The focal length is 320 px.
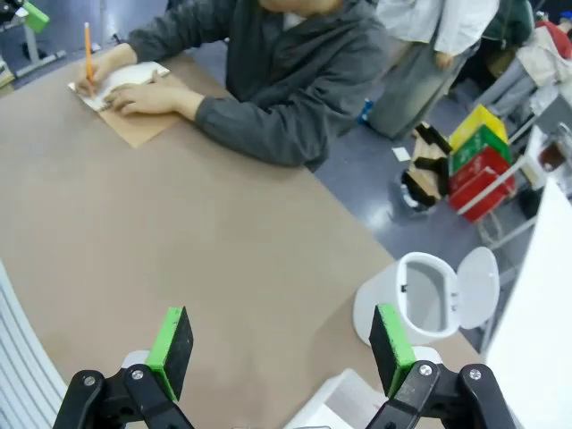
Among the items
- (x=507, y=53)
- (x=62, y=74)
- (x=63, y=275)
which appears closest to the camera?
(x=63, y=275)

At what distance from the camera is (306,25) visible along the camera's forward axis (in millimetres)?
586

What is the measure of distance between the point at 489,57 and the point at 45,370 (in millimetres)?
4083

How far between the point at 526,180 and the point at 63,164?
11.353ft

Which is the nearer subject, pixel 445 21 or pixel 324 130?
pixel 324 130

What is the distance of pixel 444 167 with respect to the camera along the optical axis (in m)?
2.20

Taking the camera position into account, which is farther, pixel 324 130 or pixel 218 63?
pixel 218 63

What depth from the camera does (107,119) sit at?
57.6 centimetres

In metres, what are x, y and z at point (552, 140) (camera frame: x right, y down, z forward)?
(1.546, -0.475, 1.374)

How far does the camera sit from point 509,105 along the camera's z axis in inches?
104.57

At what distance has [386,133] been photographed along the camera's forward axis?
2208 millimetres

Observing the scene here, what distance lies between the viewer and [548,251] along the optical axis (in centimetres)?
85.8

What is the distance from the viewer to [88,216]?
47.9 centimetres

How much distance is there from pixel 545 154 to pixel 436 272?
166.3 cm

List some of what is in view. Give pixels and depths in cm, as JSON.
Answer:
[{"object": "bin", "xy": [420, 298], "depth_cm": 52.6}]

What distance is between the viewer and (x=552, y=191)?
1.11m

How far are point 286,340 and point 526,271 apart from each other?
761 mm

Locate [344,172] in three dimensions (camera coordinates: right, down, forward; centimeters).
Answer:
(36.2, -30.8, 197.2)
